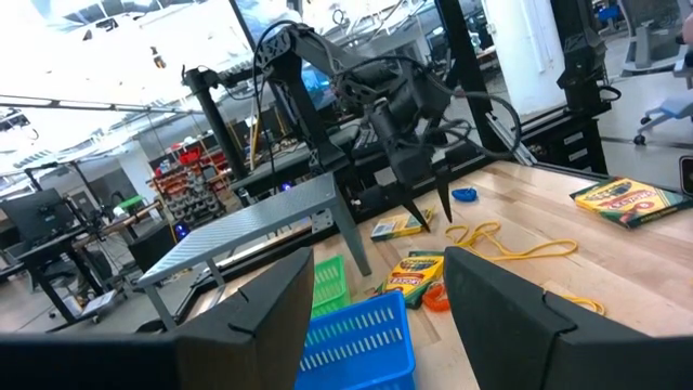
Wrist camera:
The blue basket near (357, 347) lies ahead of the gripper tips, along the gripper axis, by 7.8 in.
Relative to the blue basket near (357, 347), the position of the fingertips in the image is higher.
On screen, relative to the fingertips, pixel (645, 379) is lower.
